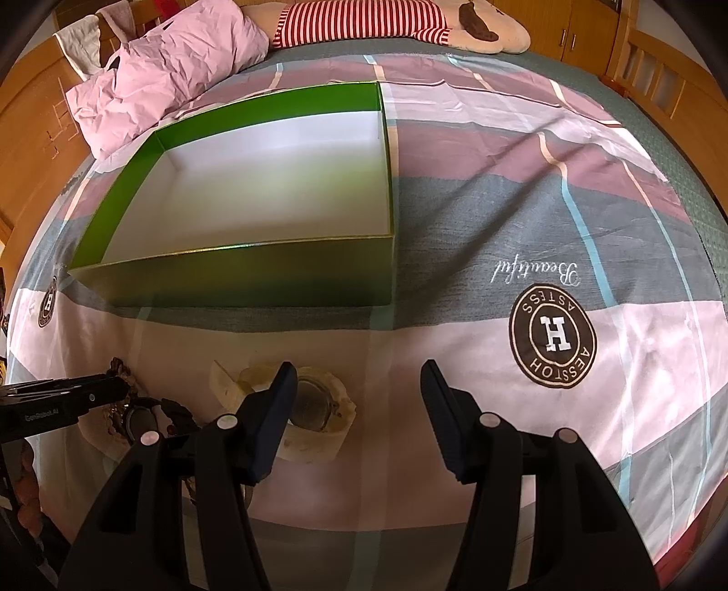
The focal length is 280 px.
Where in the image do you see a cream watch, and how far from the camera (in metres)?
[314, 404], 0.135 metres

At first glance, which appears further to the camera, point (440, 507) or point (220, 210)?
point (220, 210)

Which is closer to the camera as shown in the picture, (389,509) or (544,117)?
(389,509)

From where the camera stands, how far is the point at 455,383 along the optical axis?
162 mm

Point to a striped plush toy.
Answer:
(396, 22)

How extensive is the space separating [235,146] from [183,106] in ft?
1.322

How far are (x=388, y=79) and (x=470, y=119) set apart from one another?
0.188 metres

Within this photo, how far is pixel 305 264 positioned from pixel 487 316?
126mm

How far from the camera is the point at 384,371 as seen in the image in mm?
165

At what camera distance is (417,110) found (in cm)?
31.5

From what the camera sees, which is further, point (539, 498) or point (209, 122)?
point (209, 122)

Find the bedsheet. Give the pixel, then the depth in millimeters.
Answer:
[500,218], 214 millimeters

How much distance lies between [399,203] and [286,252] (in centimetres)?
13.4

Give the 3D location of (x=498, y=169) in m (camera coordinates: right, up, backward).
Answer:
(0.143, 0.131, -0.241)

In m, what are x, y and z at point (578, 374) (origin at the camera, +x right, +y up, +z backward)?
(0.159, -0.057, -0.151)

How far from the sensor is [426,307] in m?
0.178

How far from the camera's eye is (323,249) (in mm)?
132

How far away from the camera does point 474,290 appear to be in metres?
0.185

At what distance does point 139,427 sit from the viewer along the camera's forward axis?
0.495ft

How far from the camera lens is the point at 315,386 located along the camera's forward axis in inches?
5.52
